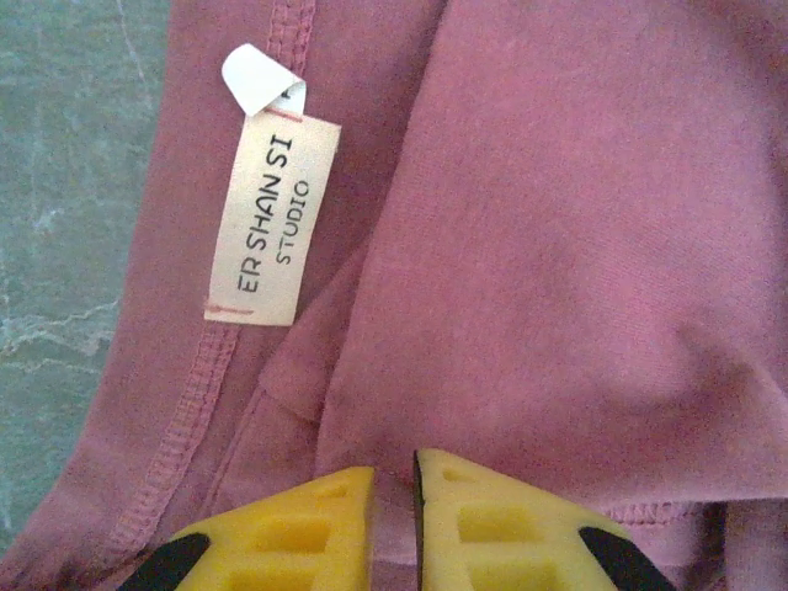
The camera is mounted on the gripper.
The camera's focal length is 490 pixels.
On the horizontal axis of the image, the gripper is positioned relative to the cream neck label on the right.
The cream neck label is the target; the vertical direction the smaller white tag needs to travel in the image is down.
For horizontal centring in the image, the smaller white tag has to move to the right.
